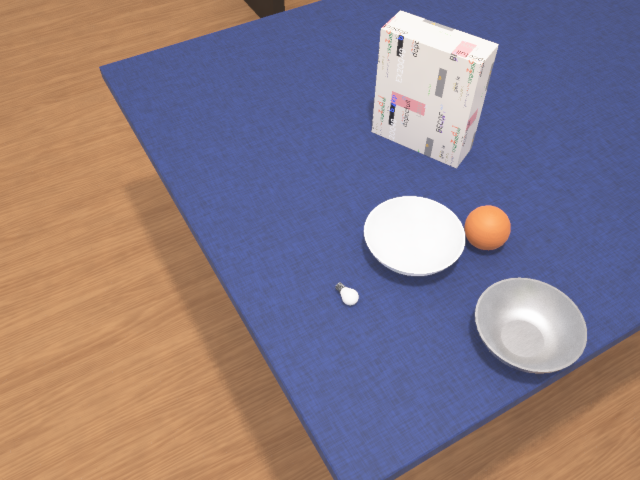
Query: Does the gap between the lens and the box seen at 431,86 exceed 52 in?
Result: No.
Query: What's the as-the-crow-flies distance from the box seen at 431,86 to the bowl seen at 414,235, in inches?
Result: 9.3
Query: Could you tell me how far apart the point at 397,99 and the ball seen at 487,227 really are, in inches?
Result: 10.9
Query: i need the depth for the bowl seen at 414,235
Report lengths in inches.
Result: 37.5
